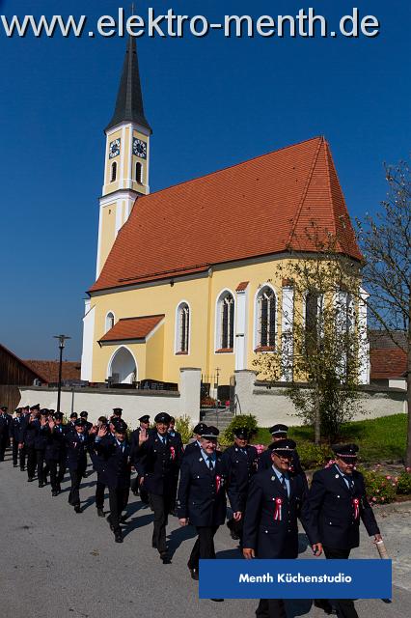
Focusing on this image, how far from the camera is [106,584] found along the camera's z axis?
6.57 meters

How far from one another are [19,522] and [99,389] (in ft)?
52.8

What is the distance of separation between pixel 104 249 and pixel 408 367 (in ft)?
103

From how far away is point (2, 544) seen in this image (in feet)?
27.1

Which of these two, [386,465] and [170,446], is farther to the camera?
[386,465]

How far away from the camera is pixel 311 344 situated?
58.4 feet

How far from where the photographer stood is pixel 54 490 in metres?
12.8

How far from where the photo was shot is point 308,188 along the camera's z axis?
29.0m

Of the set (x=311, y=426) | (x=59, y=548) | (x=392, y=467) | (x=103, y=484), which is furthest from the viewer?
(x=311, y=426)

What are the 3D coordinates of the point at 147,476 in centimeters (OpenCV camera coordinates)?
(-83, 237, 852)

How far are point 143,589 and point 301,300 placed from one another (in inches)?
545

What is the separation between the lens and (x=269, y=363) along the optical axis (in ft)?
63.9

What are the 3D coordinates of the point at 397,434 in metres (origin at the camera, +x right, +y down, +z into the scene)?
(6.12, 3.97, 19.14)

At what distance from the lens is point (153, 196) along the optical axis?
4059 centimetres

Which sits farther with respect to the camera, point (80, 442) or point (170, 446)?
point (80, 442)

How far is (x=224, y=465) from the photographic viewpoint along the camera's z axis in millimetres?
7504

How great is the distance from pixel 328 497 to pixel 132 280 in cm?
3120

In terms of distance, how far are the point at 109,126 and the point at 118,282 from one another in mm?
13756

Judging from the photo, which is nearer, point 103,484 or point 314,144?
point 103,484

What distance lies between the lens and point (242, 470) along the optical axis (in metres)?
8.62

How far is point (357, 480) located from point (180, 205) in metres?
32.5

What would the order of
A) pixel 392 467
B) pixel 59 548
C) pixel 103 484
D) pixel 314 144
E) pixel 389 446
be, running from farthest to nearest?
1. pixel 314 144
2. pixel 389 446
3. pixel 392 467
4. pixel 103 484
5. pixel 59 548

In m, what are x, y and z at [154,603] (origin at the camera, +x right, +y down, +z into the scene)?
(-0.51, 2.95, 6.04)
